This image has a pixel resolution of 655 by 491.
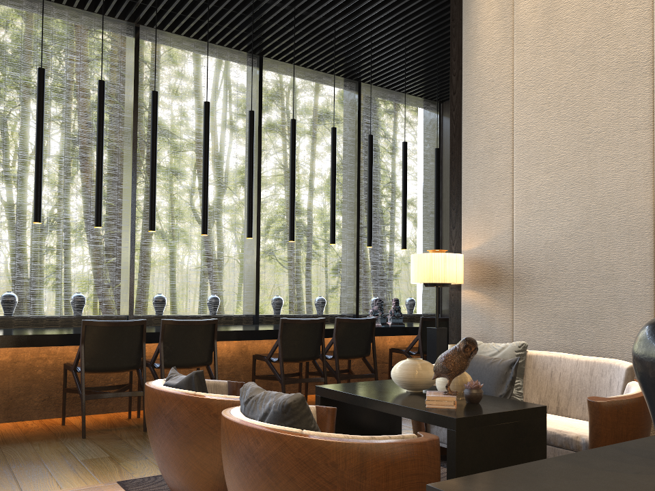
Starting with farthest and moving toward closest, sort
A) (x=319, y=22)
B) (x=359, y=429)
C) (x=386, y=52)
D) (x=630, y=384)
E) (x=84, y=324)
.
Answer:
(x=386, y=52) → (x=319, y=22) → (x=84, y=324) → (x=359, y=429) → (x=630, y=384)

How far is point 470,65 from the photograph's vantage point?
4591mm

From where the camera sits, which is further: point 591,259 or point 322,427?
point 591,259

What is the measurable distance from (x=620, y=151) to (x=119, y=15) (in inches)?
207

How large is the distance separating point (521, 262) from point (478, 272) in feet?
1.25

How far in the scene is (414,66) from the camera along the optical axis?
7807 millimetres

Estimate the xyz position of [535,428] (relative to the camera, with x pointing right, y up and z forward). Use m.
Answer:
(0.92, -0.81, 2.65)

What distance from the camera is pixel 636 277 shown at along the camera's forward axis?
11.2ft

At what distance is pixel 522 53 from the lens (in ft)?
13.8

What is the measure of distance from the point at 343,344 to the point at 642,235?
2.85 m

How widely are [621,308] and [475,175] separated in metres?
1.47

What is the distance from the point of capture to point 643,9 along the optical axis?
3504 millimetres

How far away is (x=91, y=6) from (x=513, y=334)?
5.34 metres

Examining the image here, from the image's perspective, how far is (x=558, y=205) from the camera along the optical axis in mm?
3869

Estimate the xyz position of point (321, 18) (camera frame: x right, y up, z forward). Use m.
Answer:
(-0.07, 2.42, 6.60)

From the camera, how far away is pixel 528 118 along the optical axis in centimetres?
412

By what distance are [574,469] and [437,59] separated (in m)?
6.60

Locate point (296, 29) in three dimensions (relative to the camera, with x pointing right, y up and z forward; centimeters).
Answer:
(-35, 239, 683)

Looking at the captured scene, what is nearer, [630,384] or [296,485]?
[296,485]

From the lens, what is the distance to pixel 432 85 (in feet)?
27.7

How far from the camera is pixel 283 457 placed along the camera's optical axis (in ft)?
5.75

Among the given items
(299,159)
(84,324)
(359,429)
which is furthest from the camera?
(299,159)

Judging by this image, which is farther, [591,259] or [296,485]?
[591,259]
